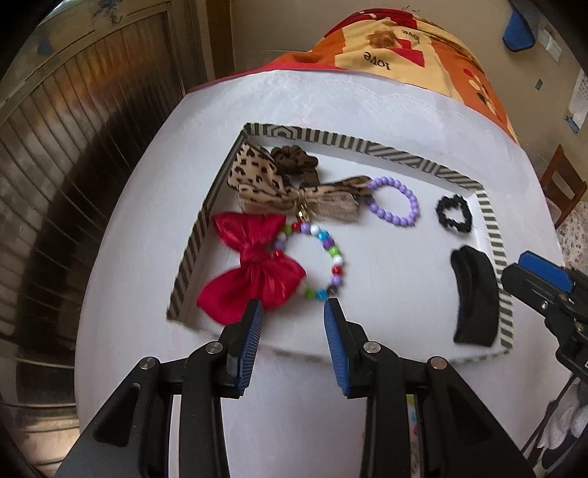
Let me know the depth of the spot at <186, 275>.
Around 16.4 cm
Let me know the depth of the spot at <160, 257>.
Around 19.4 cm
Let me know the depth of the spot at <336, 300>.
Around 11.4 cm
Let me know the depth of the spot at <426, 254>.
Around 21.4 cm
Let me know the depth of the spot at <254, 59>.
Around 51.2 cm
